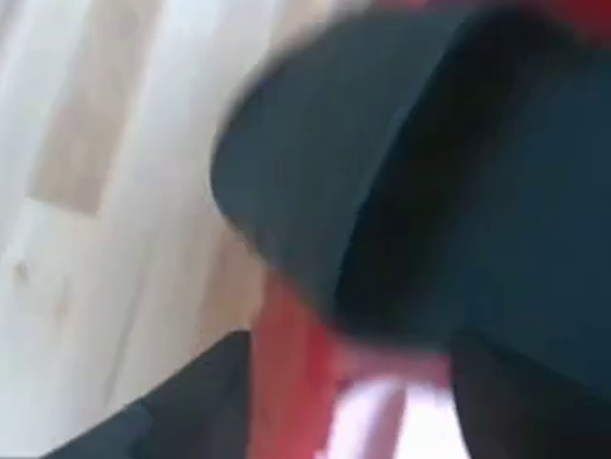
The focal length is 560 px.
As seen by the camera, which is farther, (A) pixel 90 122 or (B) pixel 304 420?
(A) pixel 90 122

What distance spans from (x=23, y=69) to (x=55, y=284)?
0.504ft

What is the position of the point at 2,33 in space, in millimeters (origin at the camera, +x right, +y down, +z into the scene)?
(-213, -137, 396)

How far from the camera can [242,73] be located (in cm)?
45.7

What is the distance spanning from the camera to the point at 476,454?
0.304ft

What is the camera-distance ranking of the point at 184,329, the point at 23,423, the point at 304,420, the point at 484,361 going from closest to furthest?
the point at 484,361
the point at 304,420
the point at 23,423
the point at 184,329

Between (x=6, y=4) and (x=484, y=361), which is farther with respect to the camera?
(x=6, y=4)

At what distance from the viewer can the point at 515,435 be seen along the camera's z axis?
0.079 m

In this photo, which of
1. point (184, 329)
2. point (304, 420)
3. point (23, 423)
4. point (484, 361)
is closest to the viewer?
point (484, 361)

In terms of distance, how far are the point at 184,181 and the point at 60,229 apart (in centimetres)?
9.4

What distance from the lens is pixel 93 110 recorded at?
1.340 feet

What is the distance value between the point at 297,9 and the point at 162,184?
197 mm

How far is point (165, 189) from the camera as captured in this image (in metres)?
0.418

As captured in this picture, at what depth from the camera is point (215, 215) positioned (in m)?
0.428

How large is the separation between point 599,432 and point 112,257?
1.219 ft

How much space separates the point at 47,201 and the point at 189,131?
115 mm

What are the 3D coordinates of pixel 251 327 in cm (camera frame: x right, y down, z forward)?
(-4.1, 7.4, 41.9)

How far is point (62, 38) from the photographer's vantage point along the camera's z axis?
410mm

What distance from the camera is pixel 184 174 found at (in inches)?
16.72

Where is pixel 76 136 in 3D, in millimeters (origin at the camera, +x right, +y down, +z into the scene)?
(-163, -66, 401)

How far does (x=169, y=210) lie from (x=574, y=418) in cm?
37.3

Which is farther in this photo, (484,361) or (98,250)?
(98,250)

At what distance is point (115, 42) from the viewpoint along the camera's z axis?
1.391 ft
